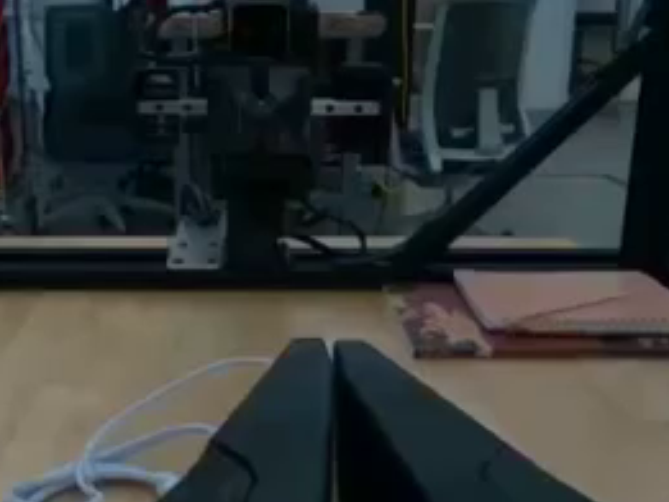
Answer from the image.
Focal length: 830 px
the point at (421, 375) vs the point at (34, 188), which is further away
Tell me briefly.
The point at (34, 188).
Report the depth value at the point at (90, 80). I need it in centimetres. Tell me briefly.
About 351.1 cm from the camera.
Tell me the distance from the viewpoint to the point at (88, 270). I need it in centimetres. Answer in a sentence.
The camera is 76.3 cm from the point at (88, 270).
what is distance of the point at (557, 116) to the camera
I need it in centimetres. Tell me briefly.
Approximately 74.8 cm.
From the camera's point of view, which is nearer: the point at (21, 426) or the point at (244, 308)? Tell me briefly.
The point at (21, 426), it seems.
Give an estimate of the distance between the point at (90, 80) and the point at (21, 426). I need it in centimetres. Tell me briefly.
Roughly 324.1 cm in a straight line.
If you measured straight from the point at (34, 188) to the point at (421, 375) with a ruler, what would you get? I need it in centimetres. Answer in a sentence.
That's roughly 331.0 cm.
